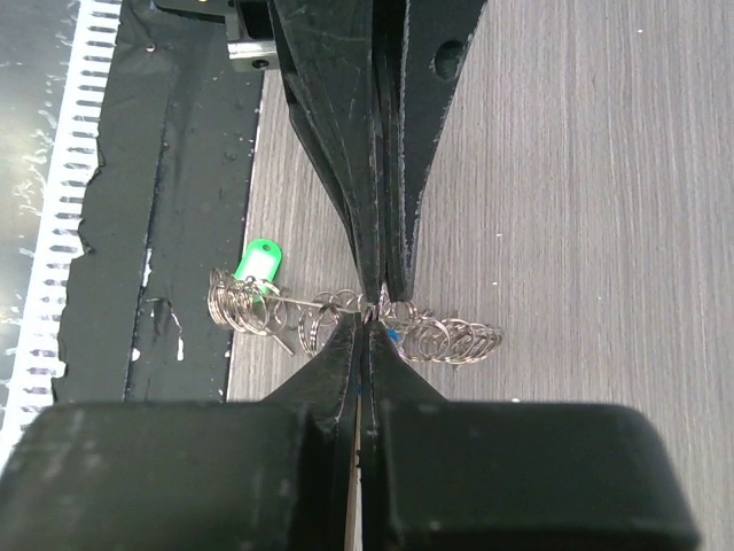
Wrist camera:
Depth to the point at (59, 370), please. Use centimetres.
27 cm.
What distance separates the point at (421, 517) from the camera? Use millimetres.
30 mm.
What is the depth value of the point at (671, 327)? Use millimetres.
319 mm.
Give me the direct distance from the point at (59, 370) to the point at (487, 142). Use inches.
13 in.
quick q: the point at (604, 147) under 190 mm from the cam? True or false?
False.
